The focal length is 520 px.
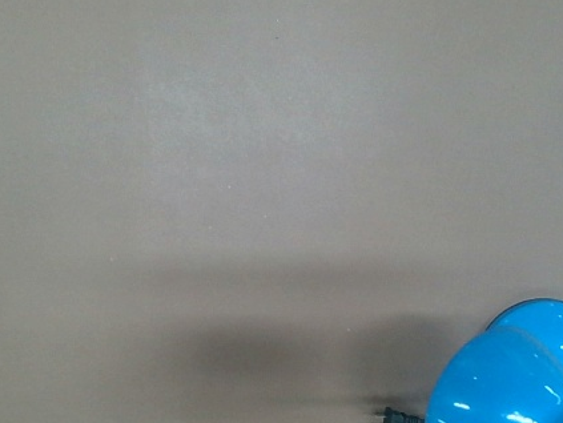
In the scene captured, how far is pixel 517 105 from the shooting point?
55.5cm

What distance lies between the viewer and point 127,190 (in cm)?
53.9

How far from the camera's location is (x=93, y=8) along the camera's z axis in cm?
52.7

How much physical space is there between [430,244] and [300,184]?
6.07 inches

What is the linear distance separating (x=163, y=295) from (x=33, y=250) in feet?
0.482

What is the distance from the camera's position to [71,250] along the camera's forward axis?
21.25 inches

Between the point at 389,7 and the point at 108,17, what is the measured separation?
28.4 centimetres

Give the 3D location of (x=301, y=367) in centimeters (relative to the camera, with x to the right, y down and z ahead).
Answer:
(2.2, 17.4, 56.1)

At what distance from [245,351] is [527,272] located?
0.319 meters

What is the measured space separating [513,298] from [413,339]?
0.117 meters

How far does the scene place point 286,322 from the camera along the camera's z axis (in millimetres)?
557

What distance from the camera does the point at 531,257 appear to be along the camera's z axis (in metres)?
0.566

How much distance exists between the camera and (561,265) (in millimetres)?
568

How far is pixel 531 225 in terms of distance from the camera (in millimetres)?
564

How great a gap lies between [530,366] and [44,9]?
1.779 feet

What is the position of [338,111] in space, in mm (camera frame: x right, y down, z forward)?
(58, -102, 546)

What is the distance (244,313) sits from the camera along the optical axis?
1.815 ft

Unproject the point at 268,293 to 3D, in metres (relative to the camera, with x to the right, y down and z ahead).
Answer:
(-0.015, 0.089, 0.553)
